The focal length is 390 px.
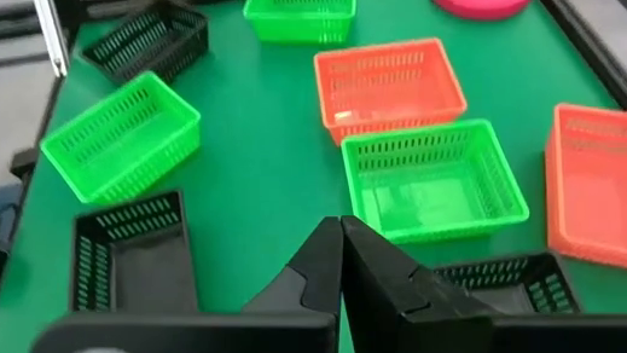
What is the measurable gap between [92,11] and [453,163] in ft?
2.06

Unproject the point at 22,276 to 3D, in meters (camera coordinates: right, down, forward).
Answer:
(-0.314, 0.108, 0.411)

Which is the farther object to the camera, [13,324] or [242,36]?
[242,36]

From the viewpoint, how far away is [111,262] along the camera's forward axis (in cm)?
40.7

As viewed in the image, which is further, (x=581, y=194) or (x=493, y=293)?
(x=581, y=194)

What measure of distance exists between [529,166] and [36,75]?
2.24 metres

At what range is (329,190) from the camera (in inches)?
17.14

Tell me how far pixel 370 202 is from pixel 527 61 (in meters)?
0.29

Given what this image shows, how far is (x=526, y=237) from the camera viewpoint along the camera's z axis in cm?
39.1

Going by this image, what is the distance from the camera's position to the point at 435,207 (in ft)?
1.34

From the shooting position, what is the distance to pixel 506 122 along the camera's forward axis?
46.0 centimetres

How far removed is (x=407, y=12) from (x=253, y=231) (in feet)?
1.29

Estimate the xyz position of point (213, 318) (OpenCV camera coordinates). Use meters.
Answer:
(-0.009, 0.013, 0.035)

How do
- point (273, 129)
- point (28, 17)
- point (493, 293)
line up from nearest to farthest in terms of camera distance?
point (493, 293) < point (273, 129) < point (28, 17)

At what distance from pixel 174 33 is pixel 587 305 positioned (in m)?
0.61

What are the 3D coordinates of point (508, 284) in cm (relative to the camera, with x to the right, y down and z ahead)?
(17.2, 9.6, 35.4)

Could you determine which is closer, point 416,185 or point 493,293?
point 493,293

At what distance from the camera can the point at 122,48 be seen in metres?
0.56

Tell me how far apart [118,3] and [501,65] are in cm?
60.9

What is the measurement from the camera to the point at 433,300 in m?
0.06

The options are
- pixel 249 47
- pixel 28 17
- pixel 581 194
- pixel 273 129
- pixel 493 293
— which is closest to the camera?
pixel 493 293

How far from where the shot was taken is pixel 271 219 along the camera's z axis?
42.3 centimetres

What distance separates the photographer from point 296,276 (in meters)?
0.07
